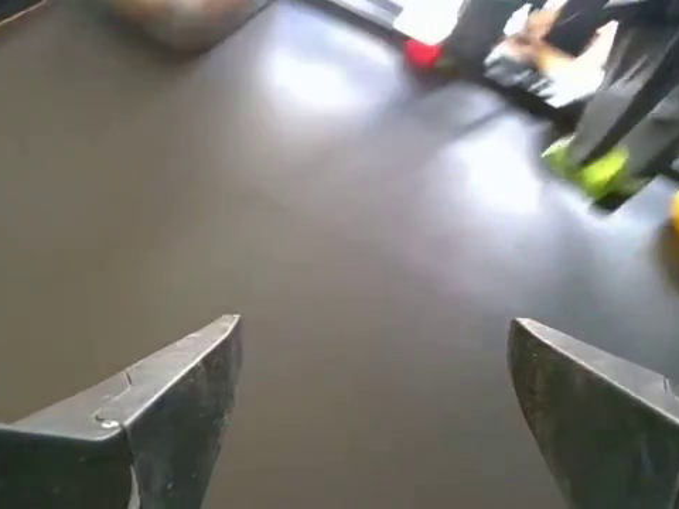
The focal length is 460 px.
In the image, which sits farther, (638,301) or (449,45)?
(449,45)

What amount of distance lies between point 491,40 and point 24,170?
1.499 ft

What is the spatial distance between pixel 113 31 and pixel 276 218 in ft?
0.752

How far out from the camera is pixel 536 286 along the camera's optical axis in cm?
36.7

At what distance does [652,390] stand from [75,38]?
0.441 m

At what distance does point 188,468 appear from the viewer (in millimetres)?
81

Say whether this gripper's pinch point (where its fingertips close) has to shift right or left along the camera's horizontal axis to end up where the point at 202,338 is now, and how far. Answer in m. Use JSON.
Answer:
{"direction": "left", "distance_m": 0.034}

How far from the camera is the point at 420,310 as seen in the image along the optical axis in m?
0.318

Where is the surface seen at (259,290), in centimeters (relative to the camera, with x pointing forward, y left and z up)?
(28.8, 5.1, -2.3)

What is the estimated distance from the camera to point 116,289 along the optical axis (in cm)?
25.9

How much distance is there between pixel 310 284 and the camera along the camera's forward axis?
0.302 meters

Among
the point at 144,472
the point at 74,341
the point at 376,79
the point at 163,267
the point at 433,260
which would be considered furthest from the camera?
the point at 376,79

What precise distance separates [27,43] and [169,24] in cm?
10.9

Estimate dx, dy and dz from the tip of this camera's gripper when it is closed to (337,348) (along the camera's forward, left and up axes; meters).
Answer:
(0.172, 0.009, -0.038)

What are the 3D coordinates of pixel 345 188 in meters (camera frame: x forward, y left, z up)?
(0.362, -0.005, 0.052)

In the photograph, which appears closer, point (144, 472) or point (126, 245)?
point (144, 472)

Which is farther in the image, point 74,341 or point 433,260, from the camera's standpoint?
point 433,260

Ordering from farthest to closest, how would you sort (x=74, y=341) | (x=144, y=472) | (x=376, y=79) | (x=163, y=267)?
(x=376, y=79), (x=163, y=267), (x=74, y=341), (x=144, y=472)

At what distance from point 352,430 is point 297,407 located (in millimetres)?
34

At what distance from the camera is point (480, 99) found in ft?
1.650

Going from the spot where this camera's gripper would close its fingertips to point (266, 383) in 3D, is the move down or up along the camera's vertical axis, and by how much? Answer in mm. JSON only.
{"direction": "down", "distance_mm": 53}

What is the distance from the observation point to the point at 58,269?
25.5 centimetres

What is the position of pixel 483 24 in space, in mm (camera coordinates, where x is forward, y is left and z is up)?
(487, -151, 243)

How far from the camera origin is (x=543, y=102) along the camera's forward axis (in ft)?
1.700

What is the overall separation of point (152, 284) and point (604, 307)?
13.66 inches

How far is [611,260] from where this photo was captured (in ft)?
1.359

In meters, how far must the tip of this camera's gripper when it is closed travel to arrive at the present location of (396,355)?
0.190
